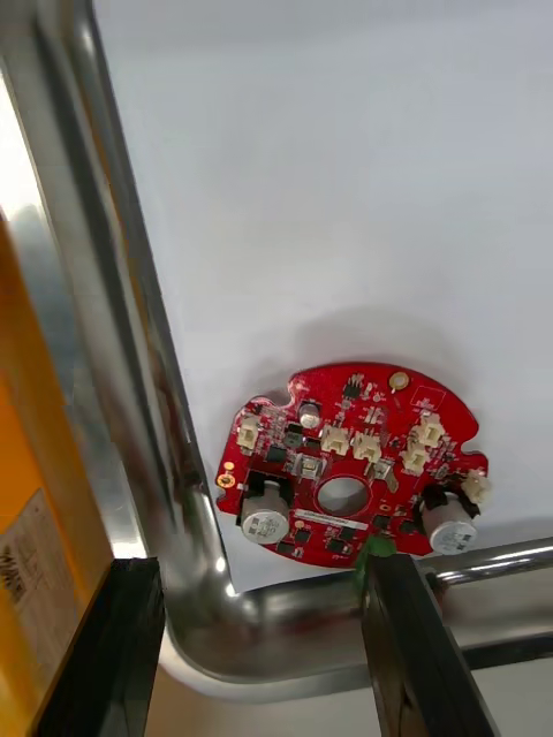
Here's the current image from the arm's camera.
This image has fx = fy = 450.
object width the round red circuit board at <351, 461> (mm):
95
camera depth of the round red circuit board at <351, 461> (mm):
155
